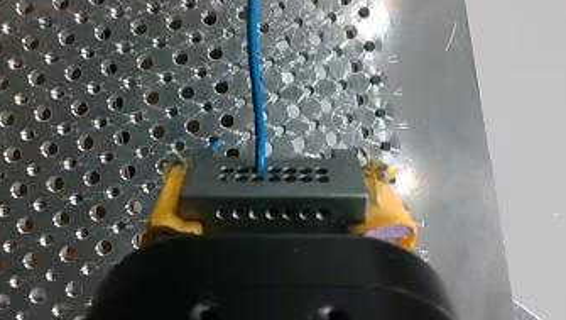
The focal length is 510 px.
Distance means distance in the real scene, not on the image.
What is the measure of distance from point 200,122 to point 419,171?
0.14 m

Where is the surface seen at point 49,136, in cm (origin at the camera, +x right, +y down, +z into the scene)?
(-13.3, -1.3, 28.9)

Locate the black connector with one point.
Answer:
(271,195)

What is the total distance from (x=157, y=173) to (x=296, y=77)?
0.327 feet

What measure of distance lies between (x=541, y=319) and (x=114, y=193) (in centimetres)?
28.7

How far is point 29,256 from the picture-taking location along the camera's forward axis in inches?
11.37

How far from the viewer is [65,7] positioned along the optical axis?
0.30 m

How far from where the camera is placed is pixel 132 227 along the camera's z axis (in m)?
0.29

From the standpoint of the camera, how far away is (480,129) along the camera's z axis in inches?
12.70

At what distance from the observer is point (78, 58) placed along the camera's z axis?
297 millimetres

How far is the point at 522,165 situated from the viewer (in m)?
0.34

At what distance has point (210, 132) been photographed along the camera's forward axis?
0.975 feet

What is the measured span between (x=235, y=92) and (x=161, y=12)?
0.07m

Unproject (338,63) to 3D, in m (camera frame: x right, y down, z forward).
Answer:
(0.034, -0.058, 0.309)

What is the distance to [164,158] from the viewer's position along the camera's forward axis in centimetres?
29.5
